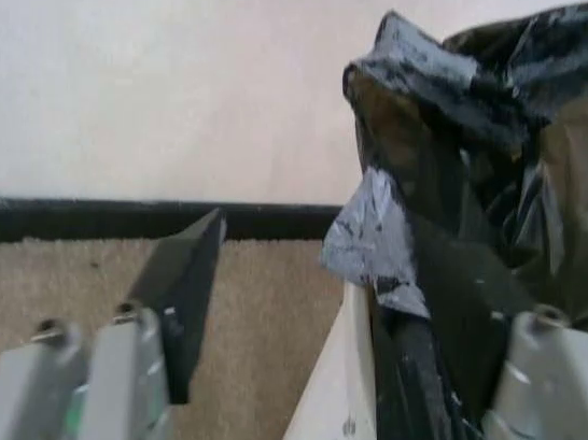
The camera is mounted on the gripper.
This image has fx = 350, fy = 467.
### Roughly how far is pixel (512, 125) from pixel (263, 286) in the actual scene? Use a full sentence.
From pixel (512, 125) to pixel (263, 286) it is 33.1 cm.

### I need to know which is nearer the camera, pixel (99, 254) or pixel (7, 71). Use a full sentence.
Looking at pixel (99, 254) and pixel (7, 71), what sits nearer the lens is pixel (7, 71).

### What's the depth of pixel (531, 50) in this frame? Use a full sentence.
The z-distance from the camera to pixel (531, 50) is 21.1 cm.

### Which is the closer of the two, pixel (263, 286) or pixel (512, 125)? Use a full sentence.
Comparing how far pixel (263, 286) and pixel (512, 125) are from the camera, the nearer is pixel (512, 125).

